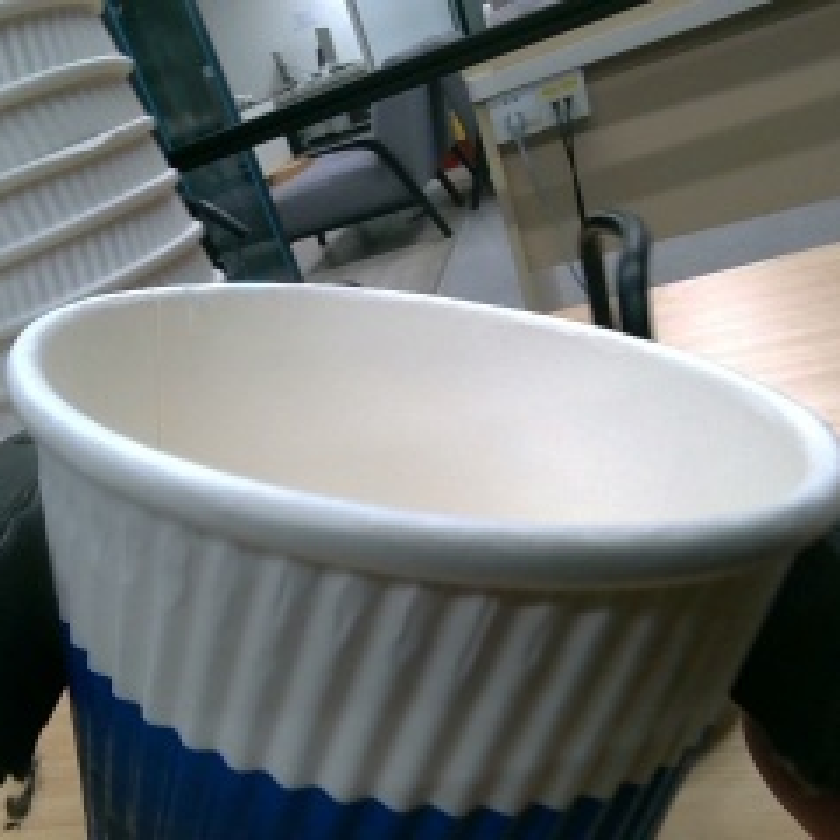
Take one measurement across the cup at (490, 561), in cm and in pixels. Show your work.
Physical size ≈ 5.4 cm
Endpoints: (54, 561), (789, 561)
Size in the image = 789 - 54 = 735 px
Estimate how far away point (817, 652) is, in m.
0.067
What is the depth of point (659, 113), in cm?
134.8
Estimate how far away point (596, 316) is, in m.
0.223
